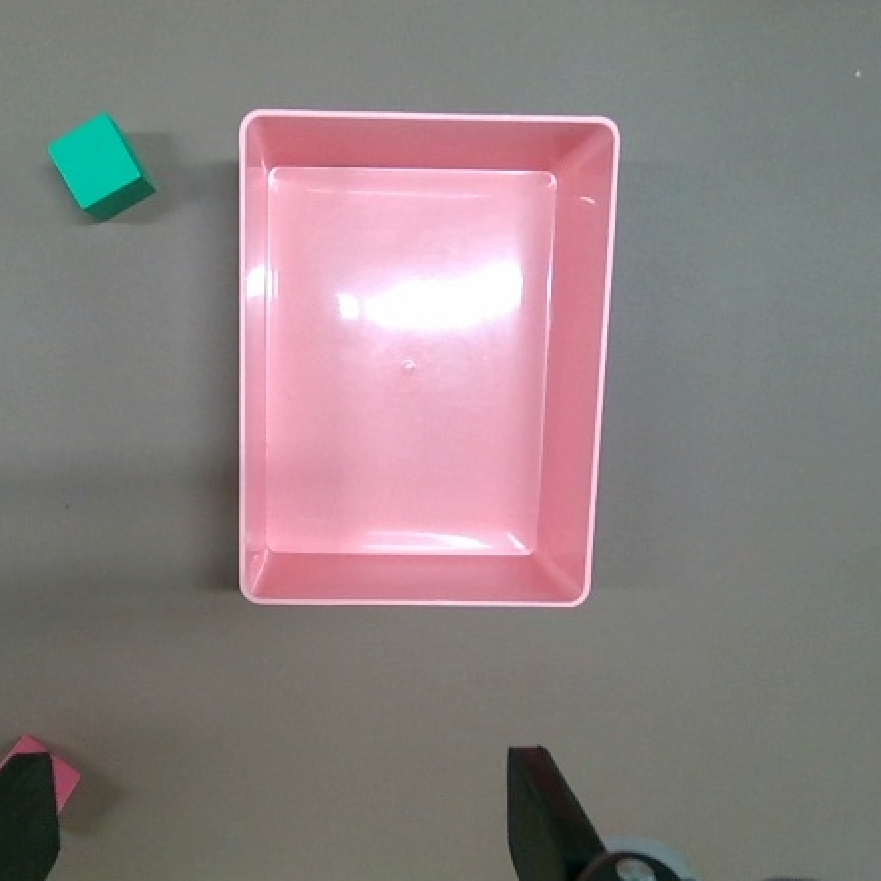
Operator: How far is the pink tray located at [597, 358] from where the fingertips are?
Robot: The separation between the fingertips and the pink tray measures 43.0 cm.
